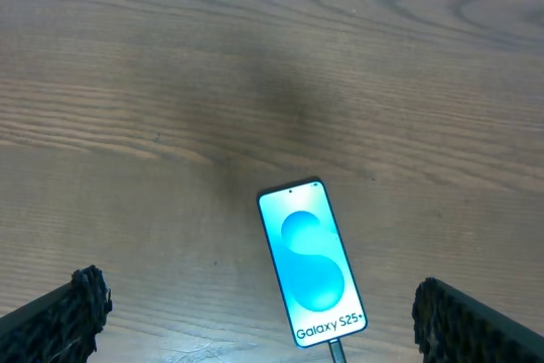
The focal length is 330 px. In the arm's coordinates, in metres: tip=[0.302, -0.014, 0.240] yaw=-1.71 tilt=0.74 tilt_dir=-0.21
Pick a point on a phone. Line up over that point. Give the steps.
Phone: pixel (325, 313)
Where the gripper would land: (245, 283)
Offset right in the picture ≈ 0.081 m
Offset up in the picture ≈ -0.027 m
Picture right, in the arm's axes = (cos(yaw), sin(yaw)) = (cos(-1.71), sin(-1.71)) = (-0.139, -0.990)
Picture up, in the arm's axes = (-sin(yaw), cos(yaw)) = (0.990, -0.139)
Move = offset right × picture right + offset up × picture up = 0.081 × (-0.139, -0.990) + (-0.027) × (0.990, -0.139) = (-0.038, -0.076) m
Target = tip + move = (0.302, -0.014) + (-0.038, -0.076) = (0.264, -0.090) m
Distance to move = √((-0.038)² + (-0.076)²) = 0.085 m
Already lined up (within 0.02 m)? 0.085 ≥ 0.02, so no
